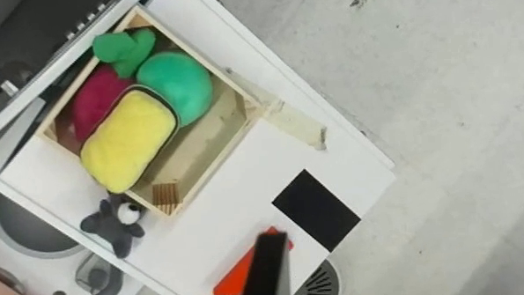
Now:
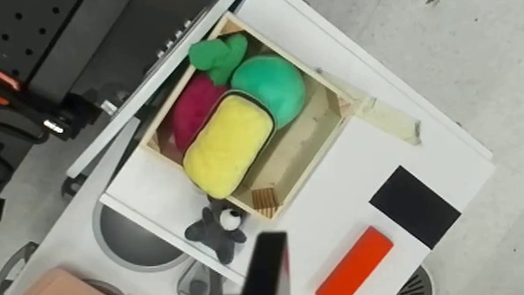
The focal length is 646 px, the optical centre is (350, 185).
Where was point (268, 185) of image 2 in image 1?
[170, 181]
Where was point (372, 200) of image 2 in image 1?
[274, 201]
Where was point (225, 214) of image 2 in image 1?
[124, 208]
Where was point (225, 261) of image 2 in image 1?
[122, 255]
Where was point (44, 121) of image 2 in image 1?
out of view
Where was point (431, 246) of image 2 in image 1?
[331, 248]
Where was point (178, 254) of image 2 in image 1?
[75, 244]
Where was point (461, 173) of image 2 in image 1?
[362, 180]
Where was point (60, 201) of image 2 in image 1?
out of view
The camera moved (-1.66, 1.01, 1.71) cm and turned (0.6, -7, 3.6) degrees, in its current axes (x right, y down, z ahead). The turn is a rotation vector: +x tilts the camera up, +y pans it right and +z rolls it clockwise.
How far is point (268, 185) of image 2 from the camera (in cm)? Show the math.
Same point in image 1: (170, 181)
Lens distortion: small
Corrected for the turn = (170, 181) rotated by (-0.6, 7, -3.6) degrees = (253, 196)
Shift in x = 253 − 268 = -15 px
Pixels from centre = 253 − 350 = -97 px
Depth = (focal length × move right − pixels from centre × move ahead) / shift = (646 × (-1.66) − (-97) × 1.71) / (-15) = (-1072.36 − (-165.87)) / (-15) = -906.49 / (-15) = 60.4 cm
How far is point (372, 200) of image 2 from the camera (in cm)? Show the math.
Same point in image 1: (274, 201)
Lens distortion: small
Corrected for the turn = (274, 201) rotated by (-0.6, 7, -3.6) degrees = (355, 210)
Shift in x = 355 − 372 = -17 px
Pixels from centre = 355 − 350 = 5 px
Depth = (focal length × move right − pixels from centre × move ahead) / shift = (646 × (-1.66) − 5 × 1.71) / (-17) = (-1072.36 − 8.55) / (-17) = -1080.91 / (-17) = 63.6 cm
